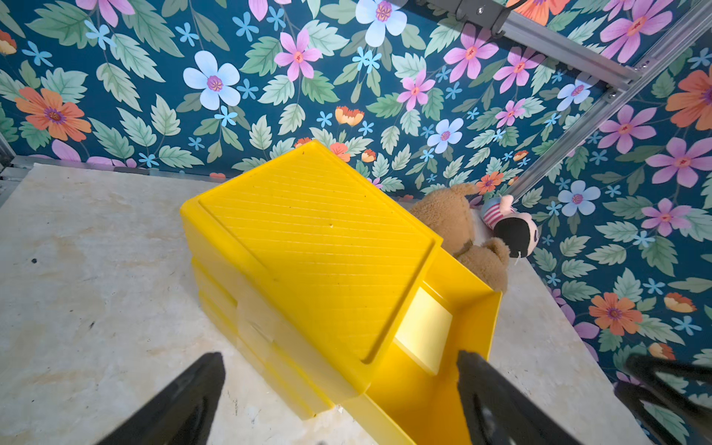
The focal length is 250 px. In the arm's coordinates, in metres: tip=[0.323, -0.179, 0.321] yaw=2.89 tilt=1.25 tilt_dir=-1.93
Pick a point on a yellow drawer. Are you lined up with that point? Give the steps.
Yellow drawer: pixel (315, 249)
Going straight down, the gripper lands at: (265, 441)
Error right in the picture ≈ 0.000 m
Error up in the picture ≈ 0.113 m
Picture right, in the arm's axes = (cos(yaw), sin(yaw)) = (cos(2.89), sin(2.89)) = (-0.969, 0.249)
Picture up, in the arm's axes = (-sin(yaw), cos(yaw)) = (-0.249, -0.969)
Move = error right * picture right + error up * picture up = 0.000 * (-0.969, 0.249) + 0.113 * (-0.249, -0.969) = (-0.028, -0.109) m
Target = tip + move = (0.323, -0.179) + (-0.028, -0.109) = (0.295, -0.288) m
Distance to move = sqrt((-0.028)^2 + (-0.109)^2) = 0.113 m
Lined up (within 0.02 m)? 0.113 >= 0.02, so no
